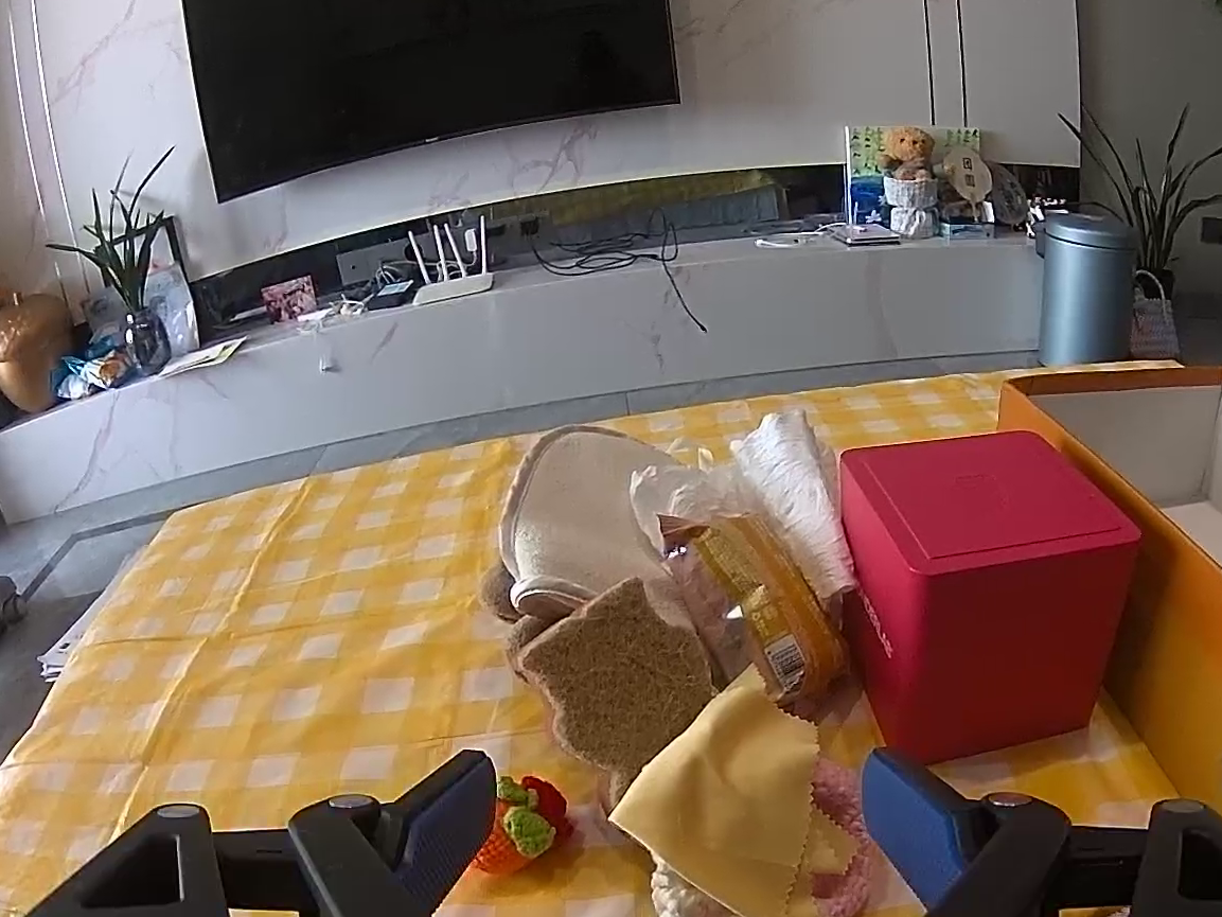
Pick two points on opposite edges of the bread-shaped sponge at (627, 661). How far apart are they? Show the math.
True size ~ 6.6 cm
Opposite edges: (553, 723), (671, 625)
Apparent size = sqrt((671 - 553)**2 + (723 - 625)**2) = 153 px
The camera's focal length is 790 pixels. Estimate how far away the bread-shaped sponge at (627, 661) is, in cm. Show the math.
Depth = focal length * true size / apparent size = 790 * 6.6 / 153 = 34.1 cm
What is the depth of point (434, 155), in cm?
175.5
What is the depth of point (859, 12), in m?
1.632
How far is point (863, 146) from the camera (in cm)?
183.0
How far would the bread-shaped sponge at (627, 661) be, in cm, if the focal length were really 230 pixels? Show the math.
Depth = focal length * true size / apparent size = 230 * 6.6 / 153 = 9.9 cm
